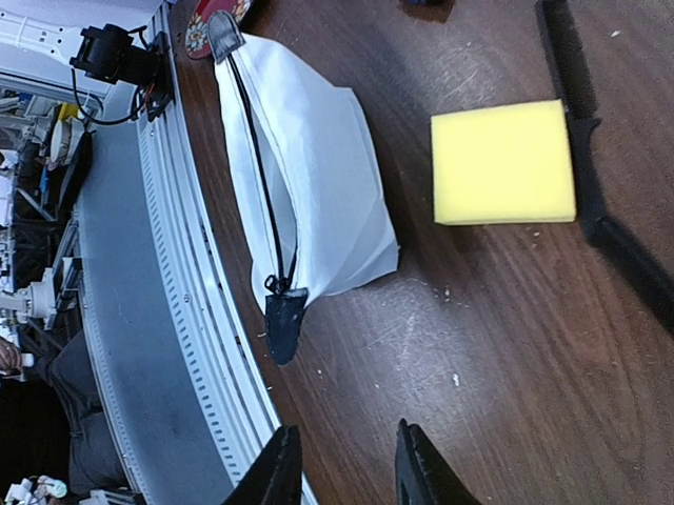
[request] Between the yellow sponge block at (501, 158) and the white pouch, which would max() with key set to pixel x return, the white pouch or the yellow sponge block at (501, 158)?
[reply] The yellow sponge block
[request] Trading the positions of the yellow sponge block at (501, 158) and the white pouch, which of them, the white pouch or the yellow sponge block at (501, 158), moves to the right?
[reply] The white pouch
